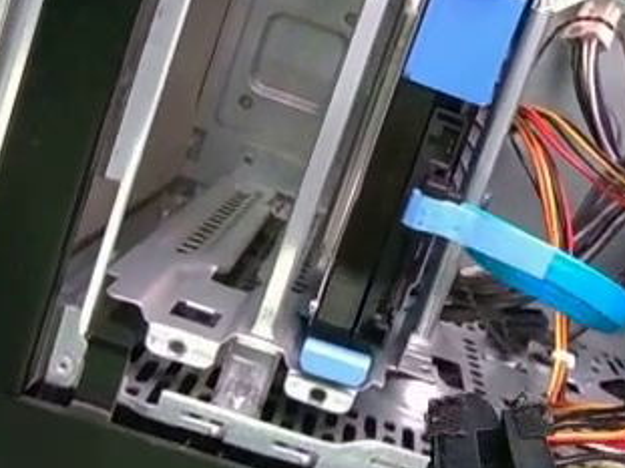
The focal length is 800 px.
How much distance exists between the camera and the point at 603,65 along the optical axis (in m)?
0.314

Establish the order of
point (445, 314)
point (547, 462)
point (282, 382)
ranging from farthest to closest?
point (445, 314), point (282, 382), point (547, 462)

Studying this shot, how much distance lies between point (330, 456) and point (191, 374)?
3.9cm

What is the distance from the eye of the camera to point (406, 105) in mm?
185

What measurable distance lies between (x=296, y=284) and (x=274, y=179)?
0.149 m

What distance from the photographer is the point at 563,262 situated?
0.175 metres

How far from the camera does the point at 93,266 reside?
190 millimetres

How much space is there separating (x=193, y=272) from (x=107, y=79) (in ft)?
0.253

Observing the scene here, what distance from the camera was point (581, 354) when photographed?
332 mm

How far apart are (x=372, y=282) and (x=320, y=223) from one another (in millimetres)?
19

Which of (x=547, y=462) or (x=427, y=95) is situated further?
(x=427, y=95)

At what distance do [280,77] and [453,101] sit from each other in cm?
16.5

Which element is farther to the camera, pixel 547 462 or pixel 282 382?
pixel 282 382

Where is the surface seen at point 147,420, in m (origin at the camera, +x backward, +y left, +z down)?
(-0.198, 0.037, 0.043)

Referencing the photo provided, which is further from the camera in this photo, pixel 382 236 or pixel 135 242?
pixel 135 242

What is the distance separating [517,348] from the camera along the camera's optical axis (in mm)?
295

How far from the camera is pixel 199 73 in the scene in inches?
12.39

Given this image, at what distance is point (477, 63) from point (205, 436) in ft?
0.352

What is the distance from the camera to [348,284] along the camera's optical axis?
198mm

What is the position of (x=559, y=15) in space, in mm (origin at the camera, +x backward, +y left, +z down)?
(-310, -101, -90)

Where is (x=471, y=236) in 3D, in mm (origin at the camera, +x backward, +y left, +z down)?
(-179, -36, 0)

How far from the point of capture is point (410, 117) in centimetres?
18.6

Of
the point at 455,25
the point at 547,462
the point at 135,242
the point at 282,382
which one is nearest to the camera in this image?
the point at 547,462
